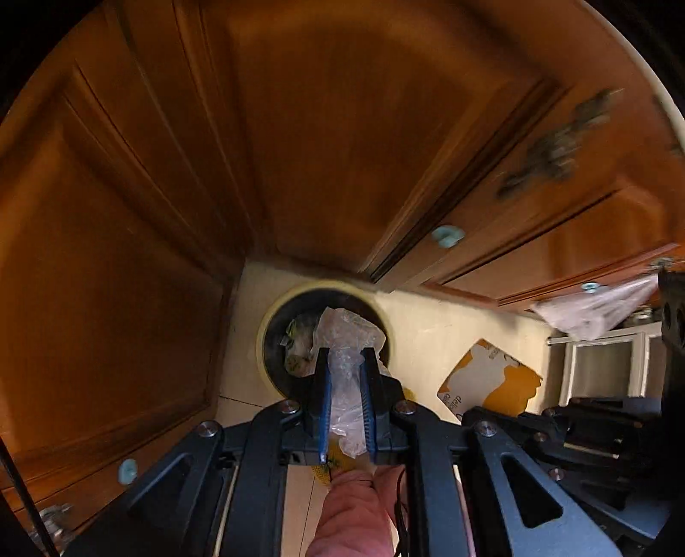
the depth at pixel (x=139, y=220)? Depth: 20.2 centimeters.
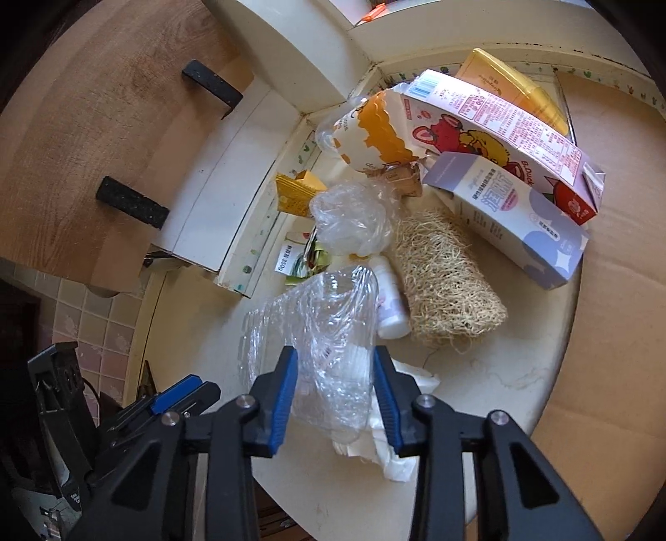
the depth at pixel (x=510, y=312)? Depth: 13.3 centimeters.
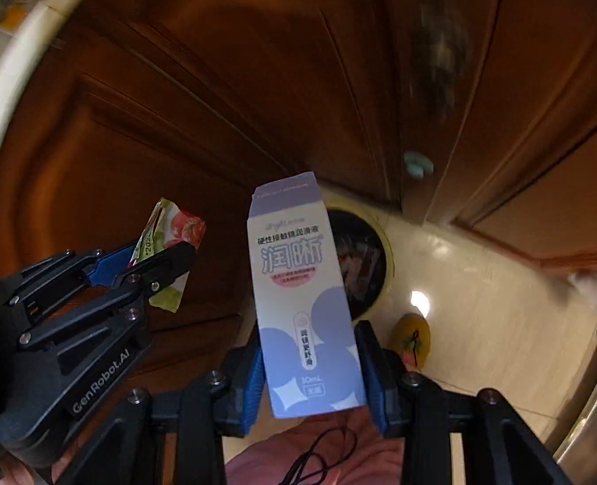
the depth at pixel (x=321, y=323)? Depth: 9.3 centimeters.
